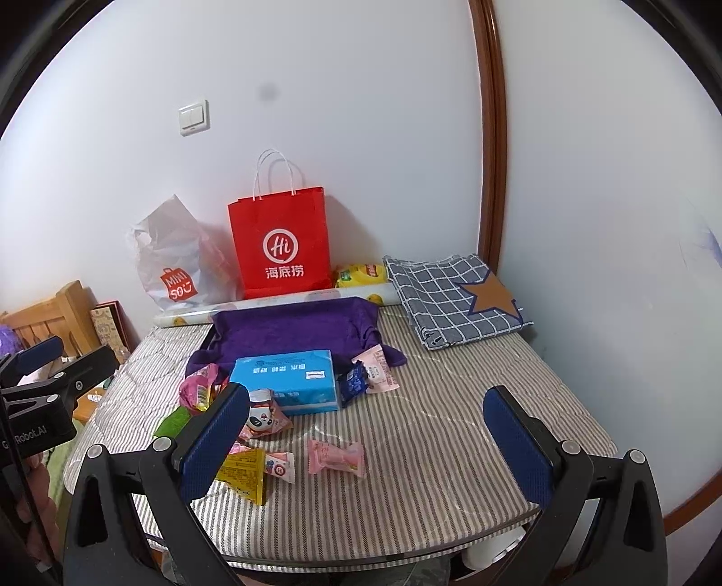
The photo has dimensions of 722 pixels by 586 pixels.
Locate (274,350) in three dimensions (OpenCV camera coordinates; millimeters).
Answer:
(-177, 83, 510)

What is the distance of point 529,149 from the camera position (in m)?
0.507

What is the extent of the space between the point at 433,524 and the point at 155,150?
0.978 metres

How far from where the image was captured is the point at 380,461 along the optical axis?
30.5cm

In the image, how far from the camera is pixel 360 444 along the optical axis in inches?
12.88

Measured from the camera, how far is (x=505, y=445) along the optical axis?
0.267ft

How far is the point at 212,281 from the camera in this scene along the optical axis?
1.986ft

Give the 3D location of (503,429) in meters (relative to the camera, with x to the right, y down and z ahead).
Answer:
(0.050, 0.044, 0.085)

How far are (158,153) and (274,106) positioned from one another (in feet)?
1.162

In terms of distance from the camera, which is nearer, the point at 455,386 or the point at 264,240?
the point at 455,386

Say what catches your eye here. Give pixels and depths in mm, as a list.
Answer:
- blue box (289, 376): 366 mm
- pink candy (336, 455): 301 mm

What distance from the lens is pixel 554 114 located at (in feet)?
1.247

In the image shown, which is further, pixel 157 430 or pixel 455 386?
pixel 455 386

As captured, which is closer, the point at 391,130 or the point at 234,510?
the point at 234,510

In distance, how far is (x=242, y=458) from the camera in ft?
0.852

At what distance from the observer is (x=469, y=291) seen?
0.625m

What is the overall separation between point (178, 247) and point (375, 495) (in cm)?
62.3

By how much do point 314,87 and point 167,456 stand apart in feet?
2.449
